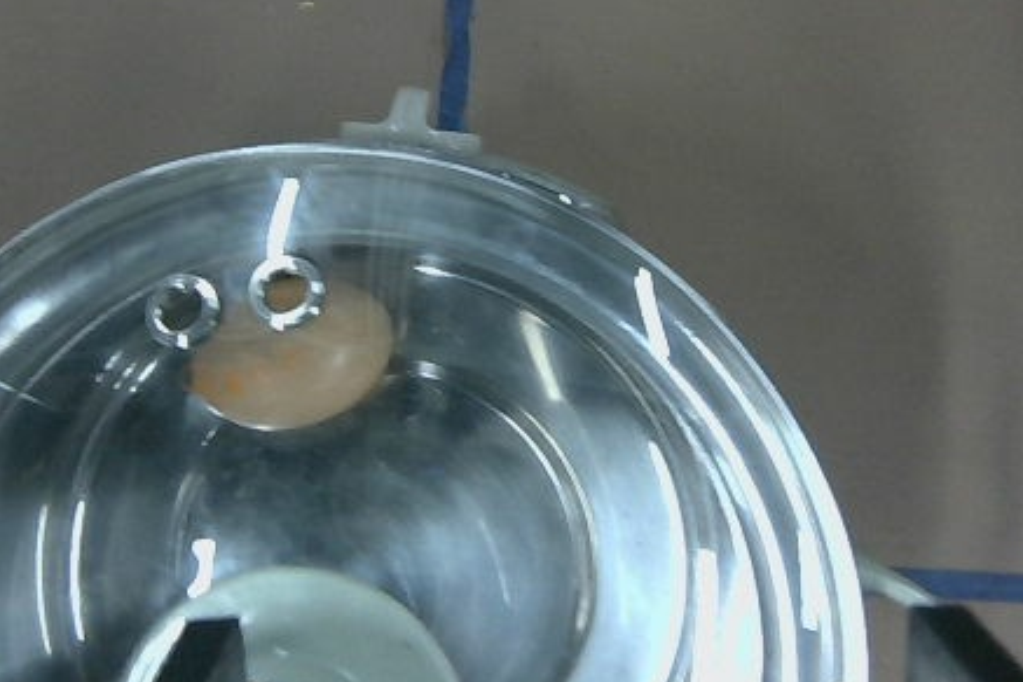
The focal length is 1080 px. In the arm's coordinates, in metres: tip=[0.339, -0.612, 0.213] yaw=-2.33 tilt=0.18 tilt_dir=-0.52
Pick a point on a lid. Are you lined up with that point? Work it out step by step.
Lid: pixel (380, 369)
Going straight down, the gripper lands at: (555, 474)
Gap right in the image ≈ -0.051 m
Gap up in the image ≈ 0.035 m
Image right, in the arm's axes = (cos(yaw), sin(yaw)) = (cos(-2.33), sin(-2.33)) = (-0.688, -0.725)
Image up, in the arm's axes = (-sin(yaw), cos(yaw)) = (0.725, -0.688)
Move = gap right × image right + gap up × image up = -0.051 × (-0.688, -0.725) + 0.035 × (0.725, -0.688) = (0.060, 0.013) m
Target = tip + move = (0.339, -0.612) + (0.060, 0.013) = (0.399, -0.599) m
Distance to move = √(0.060² + 0.013²) = 0.061 m
Lined up (within 0.02 m)? 0.061 ≥ 0.02, so no
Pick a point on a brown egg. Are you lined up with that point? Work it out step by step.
Brown egg: pixel (272, 380)
Going straight down, the gripper lands at: (555, 474)
Gap right in the image ≈ -0.082 m
Gap up in the image ≈ 0.033 m
Image right, in the arm's axes = (cos(yaw), sin(yaw)) = (cos(-2.33), sin(-2.33)) = (-0.688, -0.725)
Image up, in the arm's axes = (-sin(yaw), cos(yaw)) = (0.725, -0.688)
Move = gap right × image right + gap up × image up = -0.082 × (-0.688, -0.725) + 0.033 × (0.725, -0.688) = (0.080, 0.037) m
Target = tip + move = (0.339, -0.612) + (0.080, 0.037) = (0.419, -0.575) m
Distance to move = √(0.080² + 0.037²) = 0.088 m
Lined up (within 0.02 m)? 0.088 ≥ 0.02, so no
